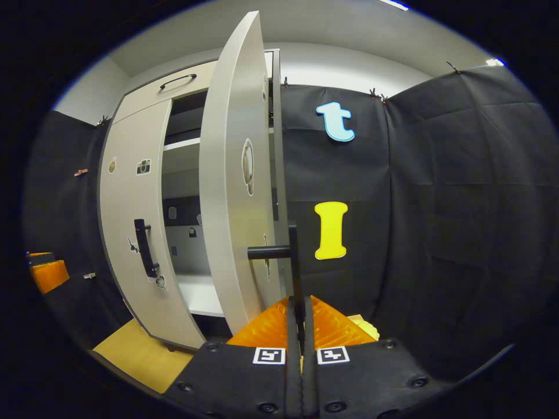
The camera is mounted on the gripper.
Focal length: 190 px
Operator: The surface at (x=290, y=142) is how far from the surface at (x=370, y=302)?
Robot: Straight line: 43.2 inches.
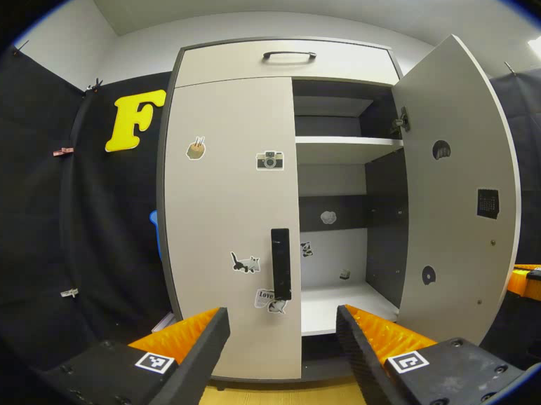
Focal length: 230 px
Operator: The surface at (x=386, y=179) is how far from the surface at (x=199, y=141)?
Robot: Straight line: 17.8 inches.
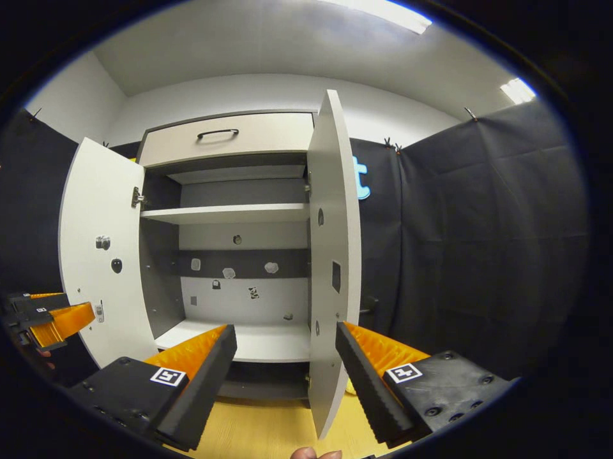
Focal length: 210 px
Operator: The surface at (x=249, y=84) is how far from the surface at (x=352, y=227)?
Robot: Straight line: 61.3 inches.
